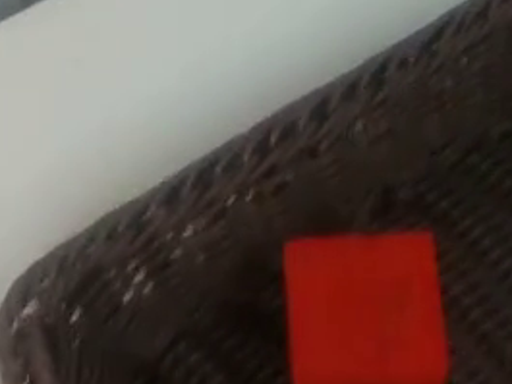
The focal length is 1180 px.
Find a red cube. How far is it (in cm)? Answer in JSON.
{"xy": [369, 346], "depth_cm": 36.8}
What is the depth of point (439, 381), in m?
0.370
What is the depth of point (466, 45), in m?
0.410
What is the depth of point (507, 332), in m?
0.430
